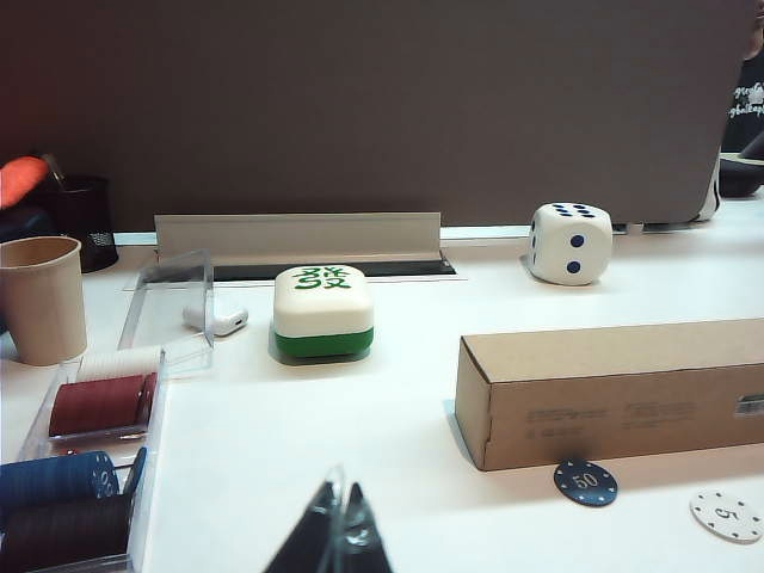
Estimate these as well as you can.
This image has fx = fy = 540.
Question: To stop the blue chip at (x=587, y=484) from being pushed sideways into the paper cup, which side of the blue chip at (x=587, y=484) should a stopper go on, right or left, as the camera sees it?
Answer: left

Question: Which direction, left or right, is a sideways-moving arm going if it passes over the paper cup before the white die at (x=571, y=233)?
Answer: right

Question: Pushing the white die at (x=571, y=233) rightward: does that bring it nearer the image centre?
Answer: no

Question: To centre the blue chip at (x=587, y=484) in the next shot, should the wrist yaw right or left?
Answer: right

Question: Suppose the gripper picks items starting from the bottom of the frame and working up. Which of the white die at (x=571, y=233) or the blue chip at (x=587, y=484) does it pick first?
Answer: the blue chip

Question: Turn the image upside down: which of the blue chip at (x=587, y=484) or the white die at (x=571, y=233) would now appear lower?
Answer: the white die

